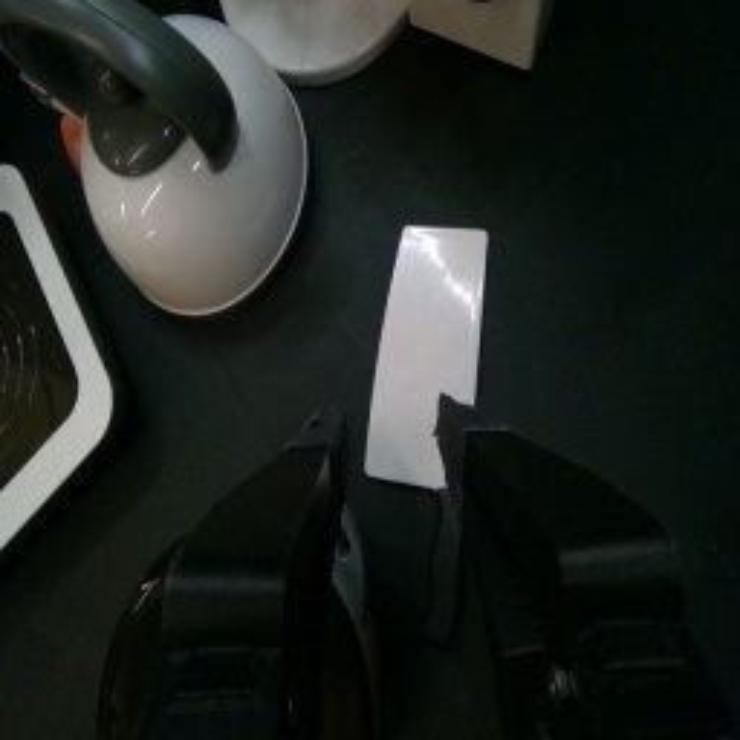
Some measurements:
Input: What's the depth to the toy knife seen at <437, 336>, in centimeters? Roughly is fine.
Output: roughly 23 cm
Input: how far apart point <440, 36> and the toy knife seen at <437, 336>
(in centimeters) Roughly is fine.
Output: roughly 13 cm
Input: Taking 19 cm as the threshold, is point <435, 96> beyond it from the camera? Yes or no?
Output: yes
